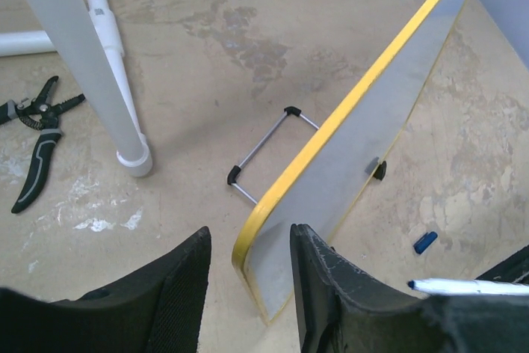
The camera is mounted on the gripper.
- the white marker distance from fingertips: 8.8cm
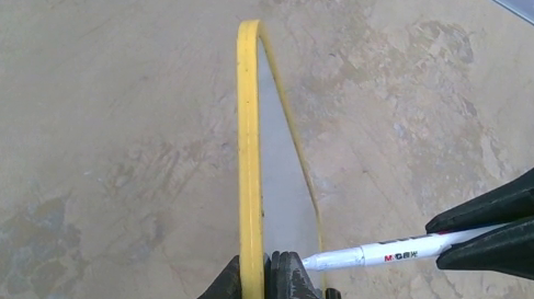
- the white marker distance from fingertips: 8.9cm
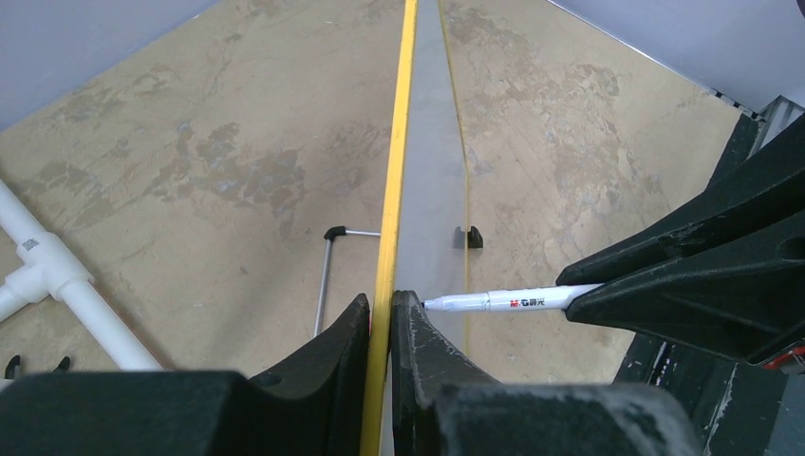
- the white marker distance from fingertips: 7.6cm
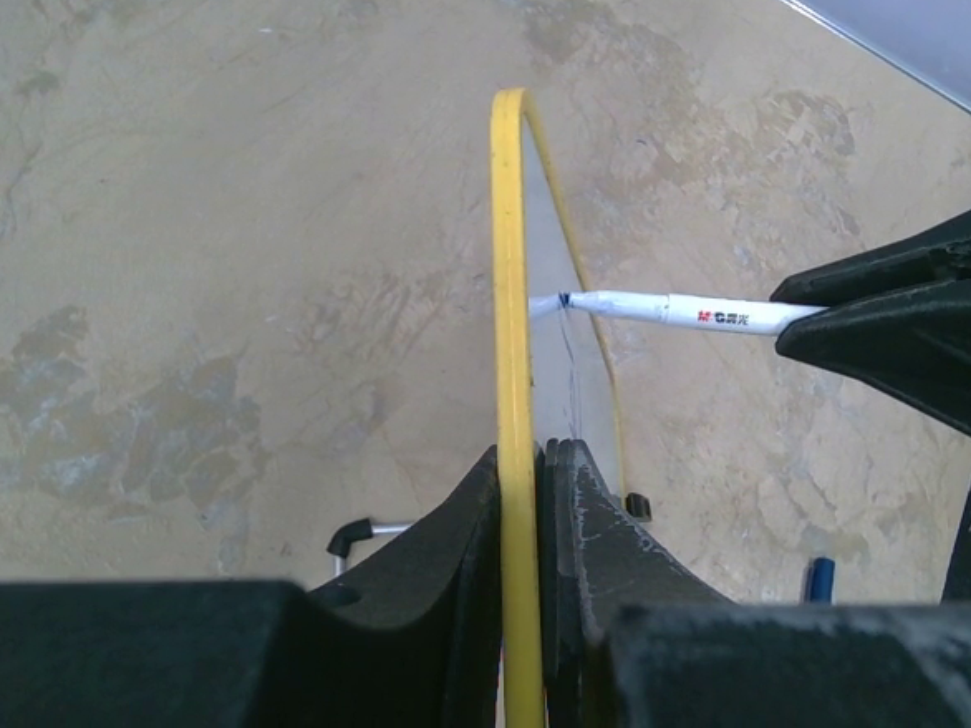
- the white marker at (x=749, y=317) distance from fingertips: 8.8cm
